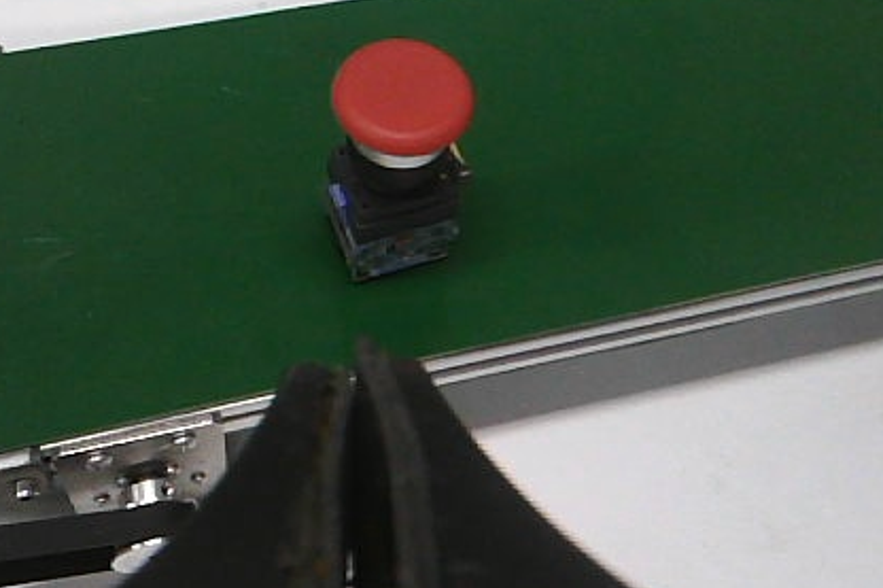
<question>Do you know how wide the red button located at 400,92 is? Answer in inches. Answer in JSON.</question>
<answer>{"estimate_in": 1.4}</answer>
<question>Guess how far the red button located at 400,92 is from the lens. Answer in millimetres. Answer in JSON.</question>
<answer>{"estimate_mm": 260}</answer>
